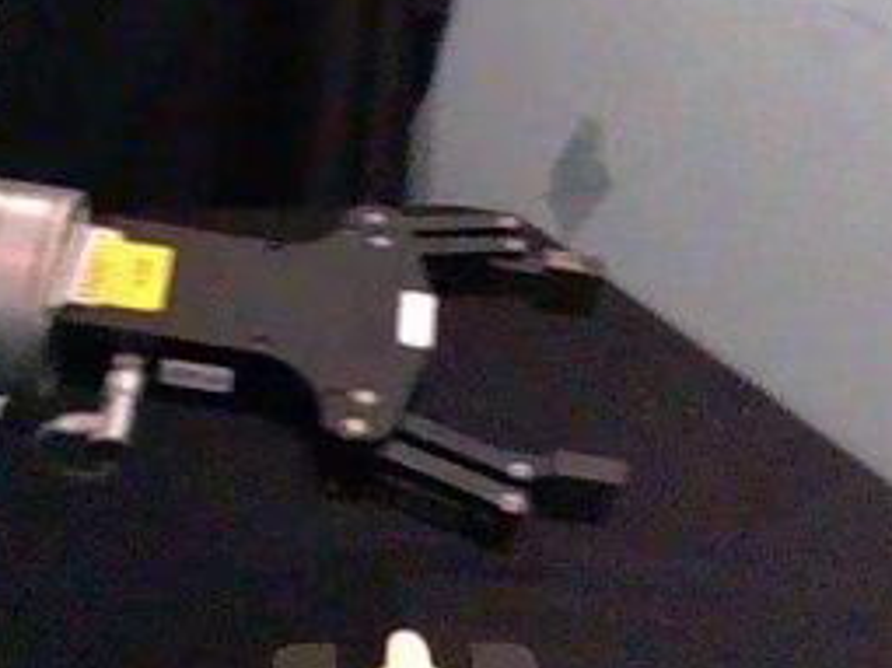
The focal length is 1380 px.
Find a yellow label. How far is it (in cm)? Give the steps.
Position in the image: (124, 271)
Endpoints: (85, 265), (171, 282)
Apparent size = sqrt((171 - 85)^2 + (282 - 265)^2) = 88 px
Actual size: about 2.3 cm
Depth = focal length * actual size / apparent size = 1380 * 2.3 / 88 = 36.1 cm
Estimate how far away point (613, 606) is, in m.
0.49
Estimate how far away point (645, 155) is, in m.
0.77
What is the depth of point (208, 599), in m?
0.48
